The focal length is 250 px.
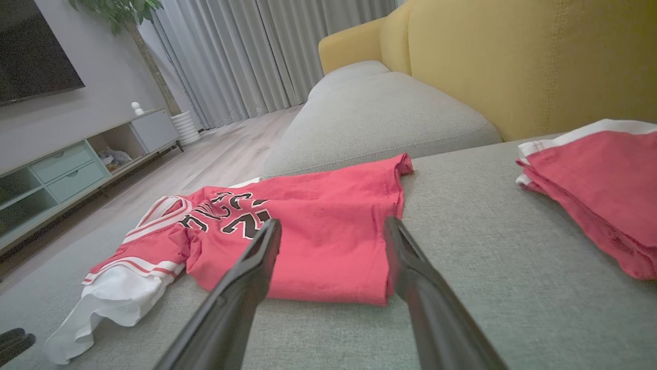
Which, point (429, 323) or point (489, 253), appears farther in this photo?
point (489, 253)

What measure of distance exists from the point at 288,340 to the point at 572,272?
0.187 meters

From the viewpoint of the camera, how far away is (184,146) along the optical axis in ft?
10.206

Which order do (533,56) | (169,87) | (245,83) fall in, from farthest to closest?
(245,83) → (169,87) → (533,56)

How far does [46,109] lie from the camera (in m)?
1.854

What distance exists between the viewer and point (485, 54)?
1.831 feet

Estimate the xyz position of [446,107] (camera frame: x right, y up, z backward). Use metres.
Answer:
(0.281, 0.235, -0.602)

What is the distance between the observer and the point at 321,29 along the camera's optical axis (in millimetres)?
3106

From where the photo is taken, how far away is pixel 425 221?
0.750ft

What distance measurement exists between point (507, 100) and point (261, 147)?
1905mm

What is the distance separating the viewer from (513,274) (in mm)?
165

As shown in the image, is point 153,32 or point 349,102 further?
point 153,32

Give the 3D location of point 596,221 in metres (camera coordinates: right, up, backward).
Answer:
(0.175, -0.010, -0.159)

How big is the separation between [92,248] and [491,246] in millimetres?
552

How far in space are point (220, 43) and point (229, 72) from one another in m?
0.350

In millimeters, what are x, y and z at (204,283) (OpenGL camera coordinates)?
(-112, -70, -226)

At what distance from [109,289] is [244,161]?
5.918ft

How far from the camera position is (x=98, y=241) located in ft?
1.404

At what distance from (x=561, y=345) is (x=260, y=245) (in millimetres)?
160

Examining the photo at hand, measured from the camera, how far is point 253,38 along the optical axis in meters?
3.184

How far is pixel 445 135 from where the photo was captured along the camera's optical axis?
511 mm

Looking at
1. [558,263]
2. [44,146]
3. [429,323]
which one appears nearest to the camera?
[429,323]

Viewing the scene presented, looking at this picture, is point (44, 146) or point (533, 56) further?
point (44, 146)
